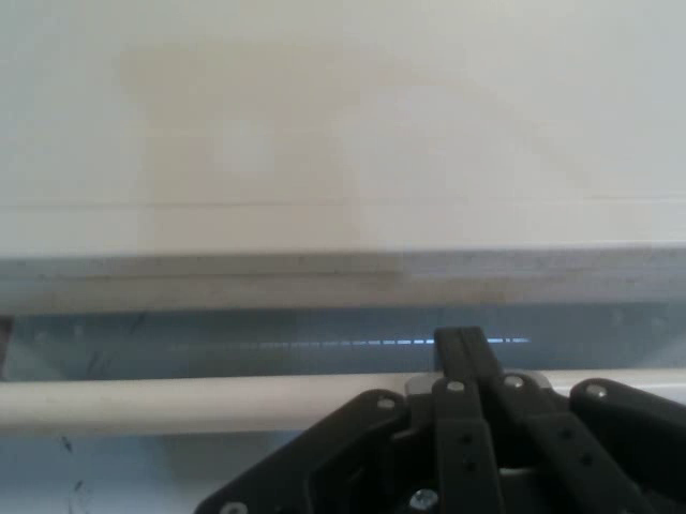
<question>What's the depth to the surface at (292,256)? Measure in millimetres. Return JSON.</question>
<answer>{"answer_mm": 237}</answer>
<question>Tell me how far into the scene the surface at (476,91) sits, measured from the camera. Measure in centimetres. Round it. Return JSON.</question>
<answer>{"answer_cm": 27}</answer>
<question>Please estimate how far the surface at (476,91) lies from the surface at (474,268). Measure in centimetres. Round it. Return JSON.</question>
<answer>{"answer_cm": 8}</answer>
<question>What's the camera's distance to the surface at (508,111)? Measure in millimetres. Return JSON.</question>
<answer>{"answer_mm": 266}</answer>
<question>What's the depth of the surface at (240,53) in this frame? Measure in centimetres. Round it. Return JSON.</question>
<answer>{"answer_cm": 28}</answer>
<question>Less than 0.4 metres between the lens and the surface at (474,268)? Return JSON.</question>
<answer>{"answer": true}</answer>
